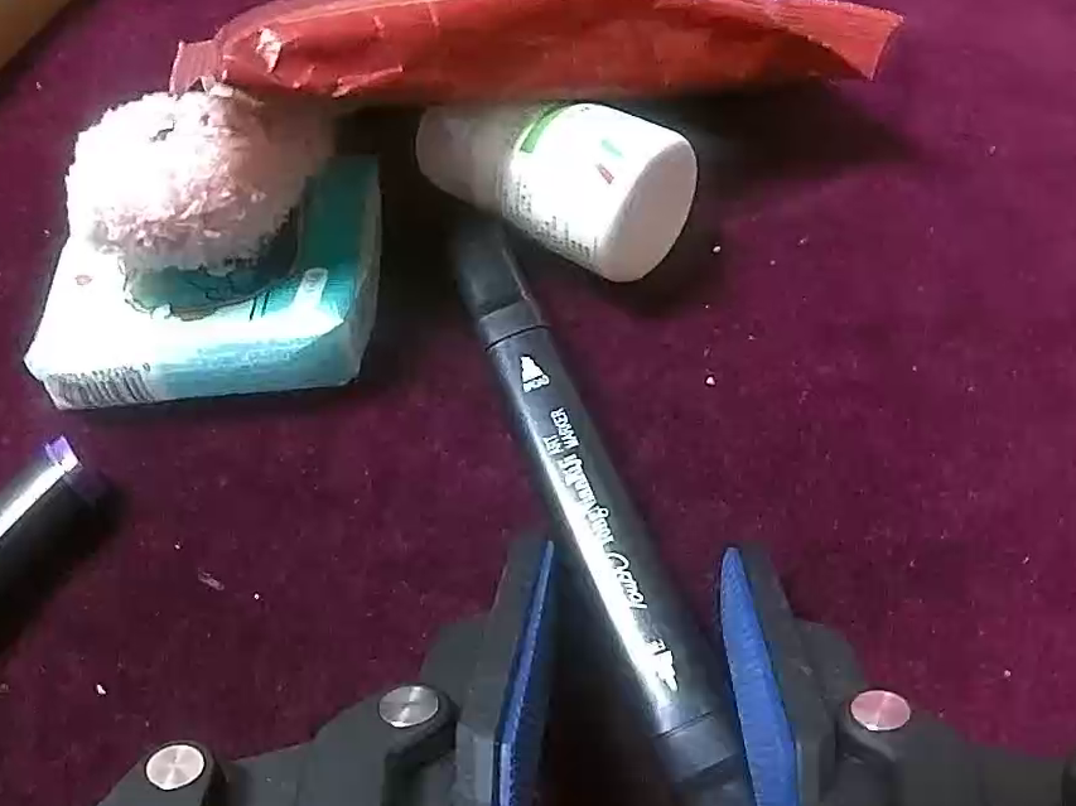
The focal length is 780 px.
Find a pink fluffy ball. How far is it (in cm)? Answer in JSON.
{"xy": [189, 179], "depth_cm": 12.3}
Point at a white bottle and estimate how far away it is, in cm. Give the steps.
Pixel: (568, 179)
Edge pixels: (523, 236), (585, 102)
Span in pixels = sqrt((585 - 523)**2 + (236 - 102)**2) = 148 px
Real span ~ 3.0 cm
Distance = focal length * real span / span in pixels = 780 * 3.0 / 148 = 15.8 cm
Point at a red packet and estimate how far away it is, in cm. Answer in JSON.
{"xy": [543, 40], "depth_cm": 14.3}
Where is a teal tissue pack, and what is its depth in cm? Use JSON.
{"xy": [227, 324], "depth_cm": 13.5}
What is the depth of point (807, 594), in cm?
12.9
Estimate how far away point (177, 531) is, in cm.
12.7
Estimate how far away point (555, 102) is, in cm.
15.3
